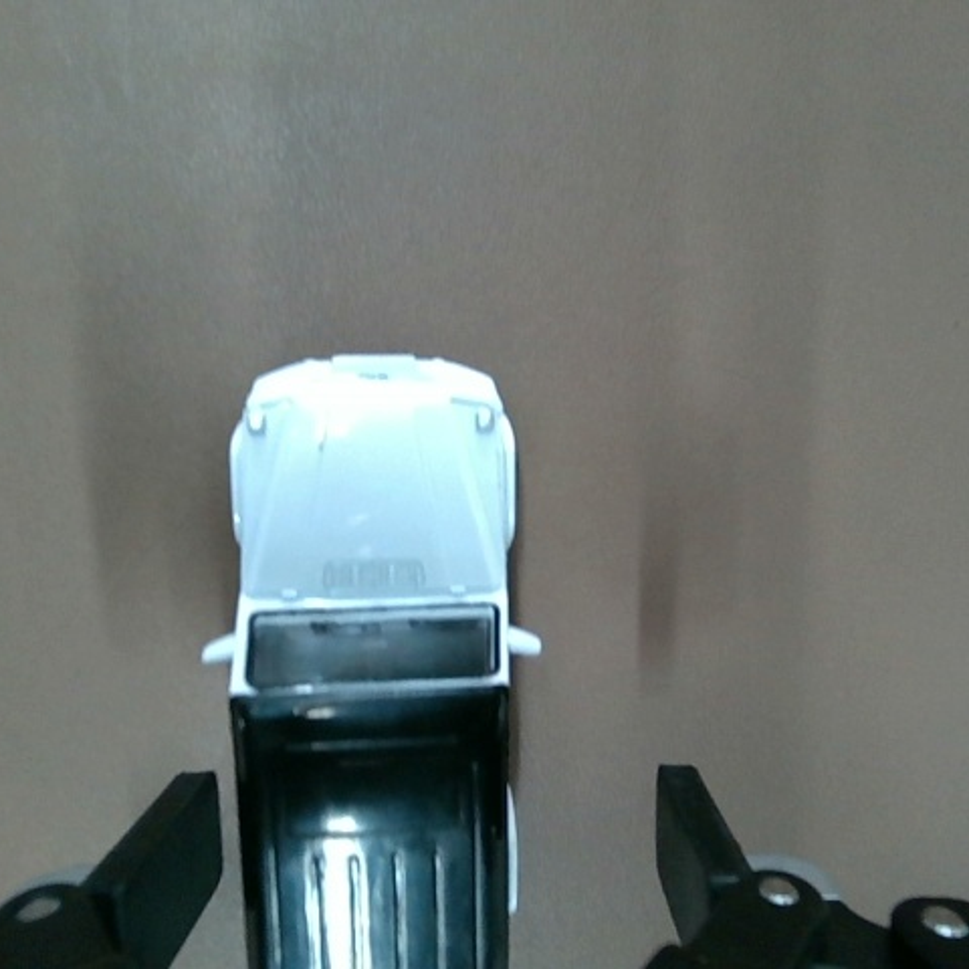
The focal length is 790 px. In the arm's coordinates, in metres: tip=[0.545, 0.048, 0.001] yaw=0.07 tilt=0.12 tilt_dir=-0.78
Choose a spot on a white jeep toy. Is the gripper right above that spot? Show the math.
White jeep toy: pixel (366, 507)
Going straight down, the gripper lands at: (441, 789)
Error right in the image ≈ -0.012 m
Error up in the image ≈ 0.064 m
Image right, in the arm's axes = (cos(yaw), sin(yaw)) = (cos(0.07), sin(0.07)) = (0.998, 0.070)
Image up, in the arm's axes = (-sin(yaw), cos(yaw)) = (-0.070, 0.998)
Move = error right × image right + error up × image up = -0.012 × (0.998, 0.070) + 0.064 × (-0.070, 0.998) = (-0.016, 0.063) m
Goal = tip + move = (0.545, 0.048) + (-0.016, 0.063) = (0.529, 0.111) m
Length of the move = √((-0.016)² + 0.063²) = 0.065 m
Lined up (within 0.02 m)? 0.065 ≥ 0.02, so no
